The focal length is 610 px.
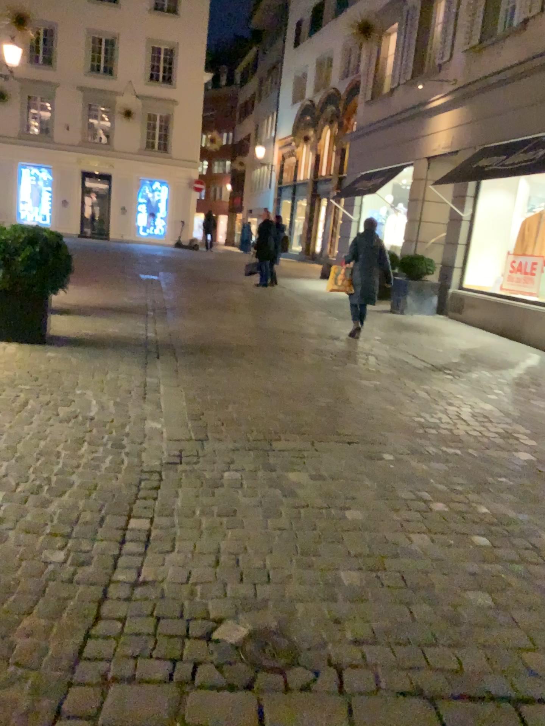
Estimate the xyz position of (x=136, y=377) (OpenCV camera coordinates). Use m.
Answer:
(-1.05, 0.17, 4.71)

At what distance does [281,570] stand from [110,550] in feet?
2.15

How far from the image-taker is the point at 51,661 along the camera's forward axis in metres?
1.74

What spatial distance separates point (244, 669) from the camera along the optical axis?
5.84 ft

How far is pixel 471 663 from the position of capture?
188 centimetres

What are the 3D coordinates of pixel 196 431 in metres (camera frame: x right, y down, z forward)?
(-0.46, 0.47, 3.70)

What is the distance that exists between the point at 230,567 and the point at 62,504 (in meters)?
0.81

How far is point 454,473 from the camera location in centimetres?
343

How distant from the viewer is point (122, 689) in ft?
5.45

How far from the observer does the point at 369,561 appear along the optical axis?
94.9 inches

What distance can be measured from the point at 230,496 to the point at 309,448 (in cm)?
85

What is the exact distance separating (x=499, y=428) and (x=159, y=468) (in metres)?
2.55

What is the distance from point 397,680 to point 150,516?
49.1 inches

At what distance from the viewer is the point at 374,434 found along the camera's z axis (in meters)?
3.99

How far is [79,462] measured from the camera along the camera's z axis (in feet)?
9.97

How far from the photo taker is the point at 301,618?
203cm

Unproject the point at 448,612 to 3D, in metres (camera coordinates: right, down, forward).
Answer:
(0.62, 0.91, 2.13)

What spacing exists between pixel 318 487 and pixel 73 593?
1370 millimetres
